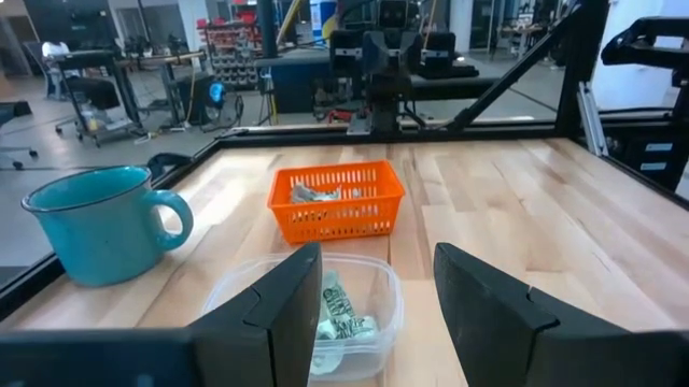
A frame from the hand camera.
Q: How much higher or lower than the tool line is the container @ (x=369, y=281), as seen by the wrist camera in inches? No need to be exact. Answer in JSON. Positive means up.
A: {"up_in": -4}
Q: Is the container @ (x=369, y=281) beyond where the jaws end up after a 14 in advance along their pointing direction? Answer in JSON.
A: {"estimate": false}
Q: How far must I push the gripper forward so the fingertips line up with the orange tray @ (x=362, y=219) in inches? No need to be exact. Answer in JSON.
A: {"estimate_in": 8}
